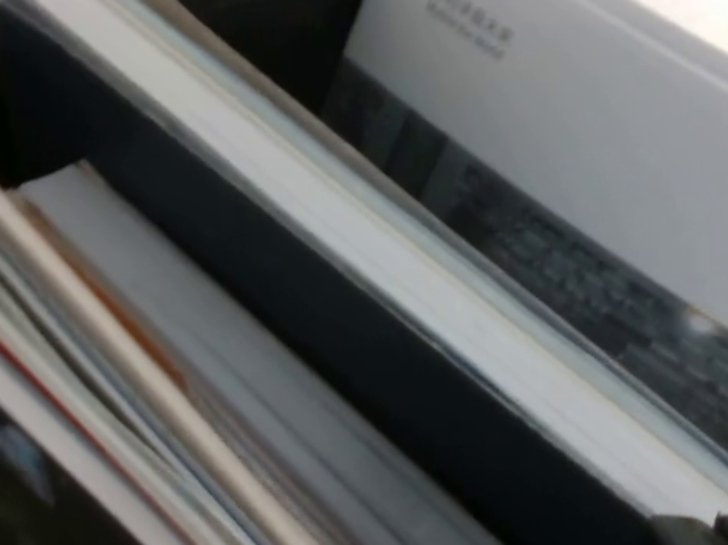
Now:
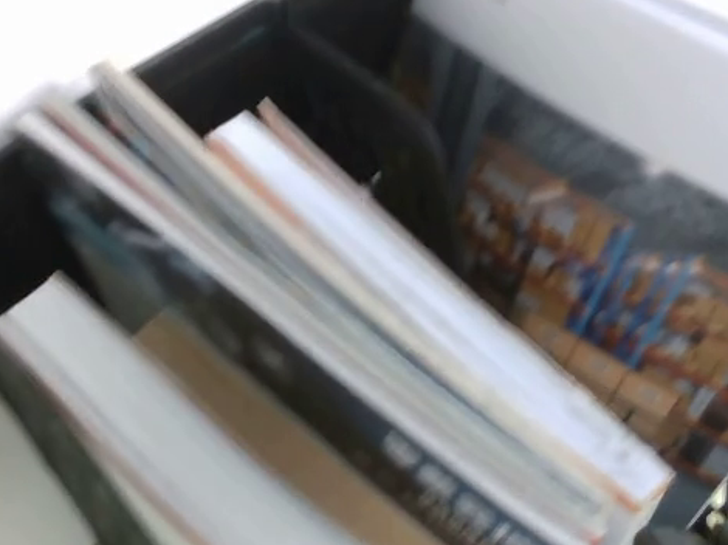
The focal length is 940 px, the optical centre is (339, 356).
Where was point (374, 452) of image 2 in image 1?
out of view
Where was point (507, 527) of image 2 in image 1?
out of view
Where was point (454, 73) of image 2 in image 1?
[401, 151]
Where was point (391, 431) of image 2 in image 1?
out of view
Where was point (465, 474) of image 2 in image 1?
out of view
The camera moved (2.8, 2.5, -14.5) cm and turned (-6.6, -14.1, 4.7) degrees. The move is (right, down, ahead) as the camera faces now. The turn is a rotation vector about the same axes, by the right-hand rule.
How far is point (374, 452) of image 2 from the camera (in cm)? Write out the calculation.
In image 1: out of view, so can't triangulate
Depth ≈ 25.2 cm
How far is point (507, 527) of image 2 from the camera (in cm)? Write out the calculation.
In image 1: out of view, so can't triangulate
Depth ≈ 22.8 cm
